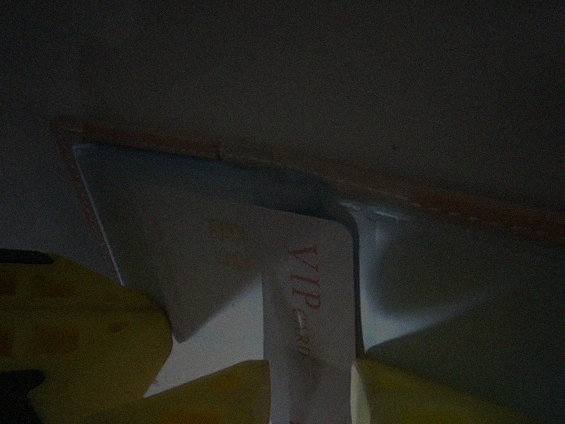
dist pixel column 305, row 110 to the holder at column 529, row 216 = 4.1 centimeters.
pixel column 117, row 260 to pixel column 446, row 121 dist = 10.4 centimeters.
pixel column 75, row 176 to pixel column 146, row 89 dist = 5.1 centimeters.
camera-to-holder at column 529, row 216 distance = 6.2 centimeters.
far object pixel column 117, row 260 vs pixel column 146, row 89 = Pixel column 117, row 260.
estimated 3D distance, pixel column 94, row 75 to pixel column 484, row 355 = 10.9 centimeters.
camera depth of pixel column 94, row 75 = 11.2 centimeters.
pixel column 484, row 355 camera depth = 7.5 centimeters.
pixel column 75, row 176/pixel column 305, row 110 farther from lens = Pixel column 75, row 176.
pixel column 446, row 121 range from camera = 6.5 centimeters.
